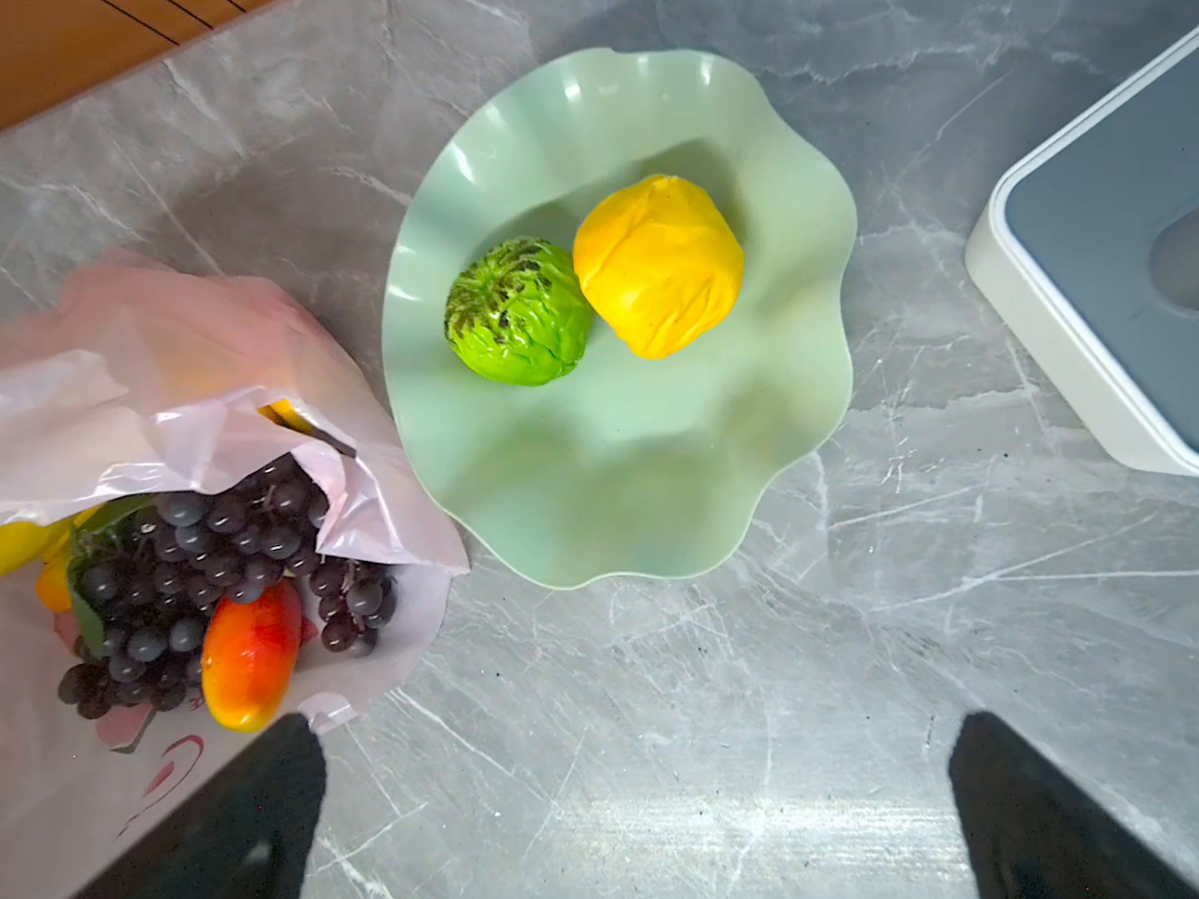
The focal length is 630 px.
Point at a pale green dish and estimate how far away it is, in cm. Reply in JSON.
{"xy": [606, 473], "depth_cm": 32.2}
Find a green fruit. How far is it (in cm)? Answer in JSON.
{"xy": [514, 315], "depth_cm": 28.3}
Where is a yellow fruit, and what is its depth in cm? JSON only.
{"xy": [657, 249], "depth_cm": 26.3}
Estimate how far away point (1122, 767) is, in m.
0.254
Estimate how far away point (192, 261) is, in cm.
45.1
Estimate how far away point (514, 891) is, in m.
0.335
